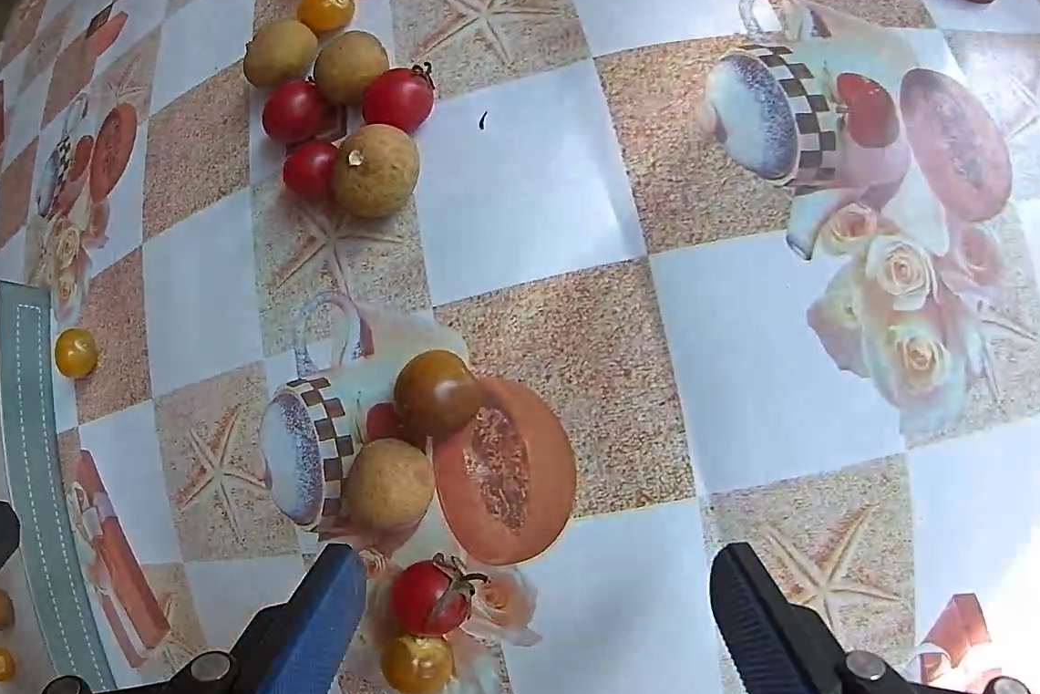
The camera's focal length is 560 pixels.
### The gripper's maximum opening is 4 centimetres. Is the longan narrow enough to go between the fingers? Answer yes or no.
yes

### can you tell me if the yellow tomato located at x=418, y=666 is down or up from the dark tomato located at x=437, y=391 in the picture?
down

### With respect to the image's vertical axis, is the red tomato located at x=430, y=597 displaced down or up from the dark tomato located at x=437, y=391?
down

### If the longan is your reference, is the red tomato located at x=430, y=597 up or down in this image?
down

